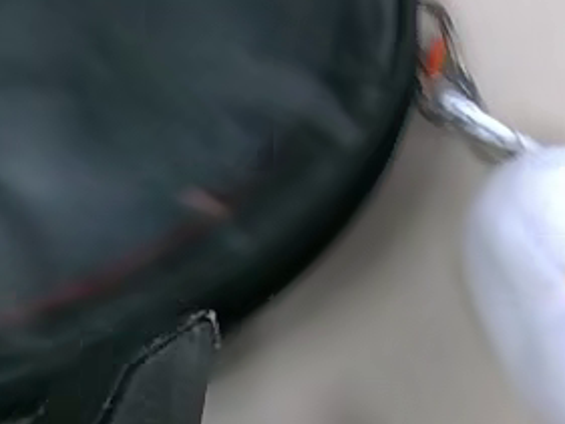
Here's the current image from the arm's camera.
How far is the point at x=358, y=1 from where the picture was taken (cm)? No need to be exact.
About 18 centimeters

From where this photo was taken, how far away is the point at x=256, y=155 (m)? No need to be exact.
About 0.16 meters

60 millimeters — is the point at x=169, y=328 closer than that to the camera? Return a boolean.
False

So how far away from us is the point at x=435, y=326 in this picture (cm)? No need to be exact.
About 17 centimeters

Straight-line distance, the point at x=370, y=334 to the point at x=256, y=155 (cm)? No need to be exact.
About 4 centimeters

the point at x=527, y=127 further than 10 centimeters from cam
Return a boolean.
True

